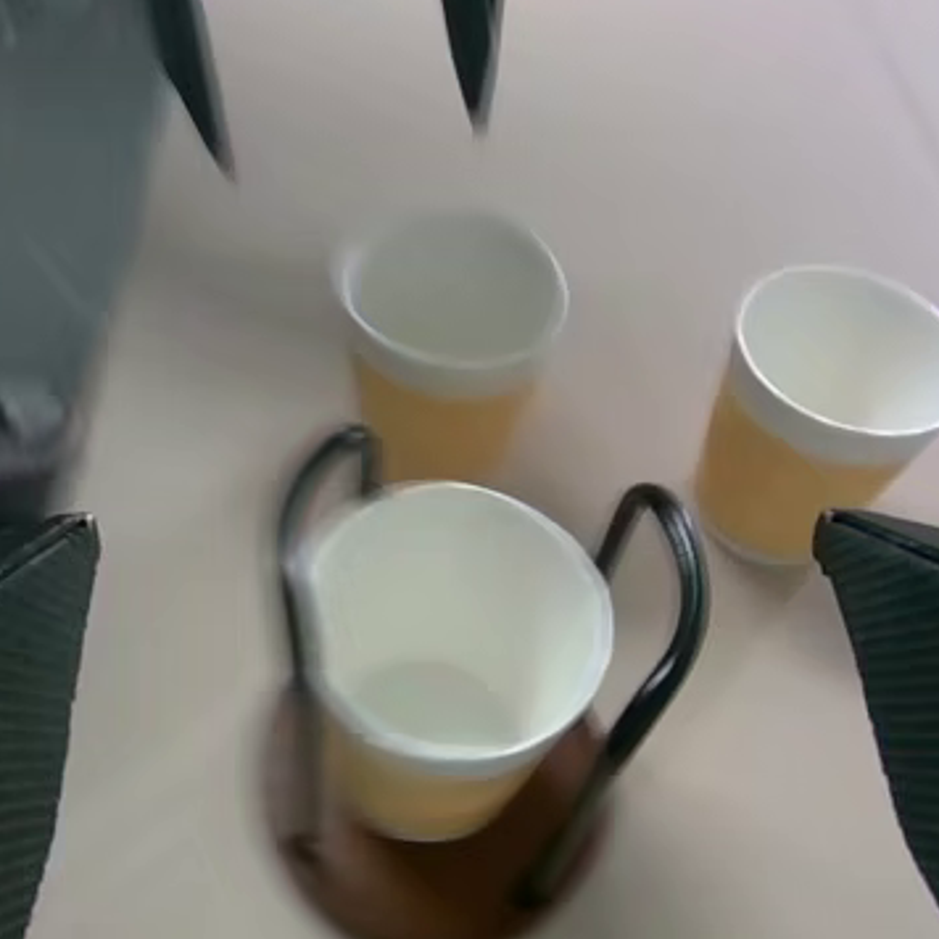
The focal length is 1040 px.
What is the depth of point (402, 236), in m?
0.35
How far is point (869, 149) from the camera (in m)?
0.53
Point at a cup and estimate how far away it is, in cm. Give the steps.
Pixel: (850, 370)
Edge pixels: (736, 330), (884, 484)
Apparent size = sqrt((884 - 736)^2 + (484 - 330)^2) = 214 px
Actual size ≈ 6.6 cm
Distance from the camera = focal length * actual size / apparent size = 1040 * 6.6 / 214 = 32.1 cm
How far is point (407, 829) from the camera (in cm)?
28.4
